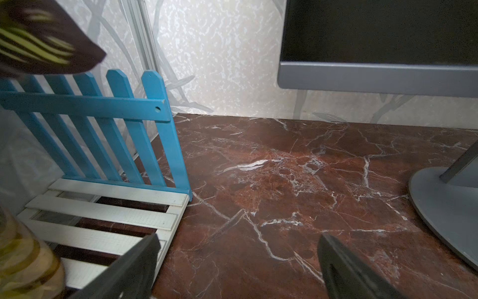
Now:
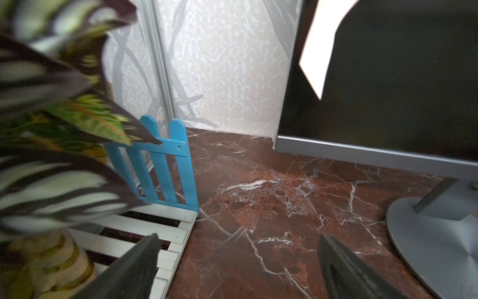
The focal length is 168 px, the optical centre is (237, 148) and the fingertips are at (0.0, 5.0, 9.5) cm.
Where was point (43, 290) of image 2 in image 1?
out of view
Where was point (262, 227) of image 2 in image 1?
[265, 208]
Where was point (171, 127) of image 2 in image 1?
[146, 84]
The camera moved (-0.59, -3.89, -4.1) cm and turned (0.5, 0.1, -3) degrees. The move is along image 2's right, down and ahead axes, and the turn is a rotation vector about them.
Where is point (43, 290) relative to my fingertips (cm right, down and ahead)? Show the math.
Same point in image 1: out of view, so can't triangulate
Depth ~ 16.4 cm
Right of the camera ~ -19.1 cm
Down from the camera ~ 13.0 cm
Offset = (right, down, depth) - fingertips = (-19.1, 13.0, 16.4) - (0.0, 5.0, 9.5) = (-19.1, 8.0, 6.9) cm
Between the fingers? no
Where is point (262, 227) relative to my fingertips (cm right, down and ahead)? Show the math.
Same point in image 1: (265, 208)
Lens distortion: small, but non-square pixels can throw off triangulation
Depth ~ 28.1 cm
Right of the camera ~ 4.1 cm
Down from the camera ~ 12.4 cm
Offset = (right, down, depth) - fingertips = (4.1, 12.4, 28.1) - (0.0, 5.0, 9.5) = (4.1, 7.4, 18.6) cm
Between the fingers? no
